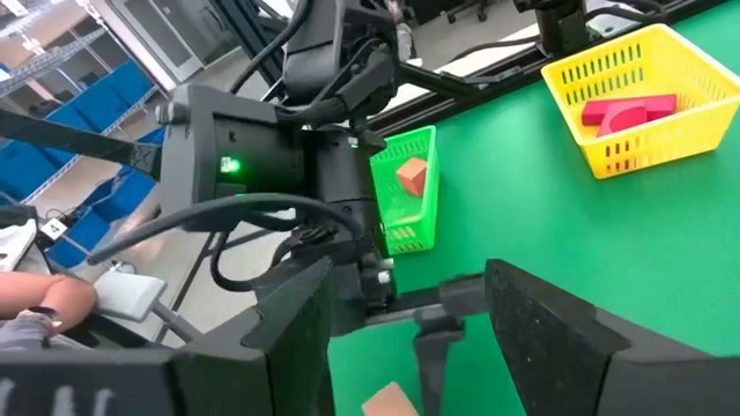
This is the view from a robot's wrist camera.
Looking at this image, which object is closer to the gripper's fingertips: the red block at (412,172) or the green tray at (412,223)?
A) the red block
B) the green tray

B)

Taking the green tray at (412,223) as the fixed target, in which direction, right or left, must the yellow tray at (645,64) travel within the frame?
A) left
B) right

A)

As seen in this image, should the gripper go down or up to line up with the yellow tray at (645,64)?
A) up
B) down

A)

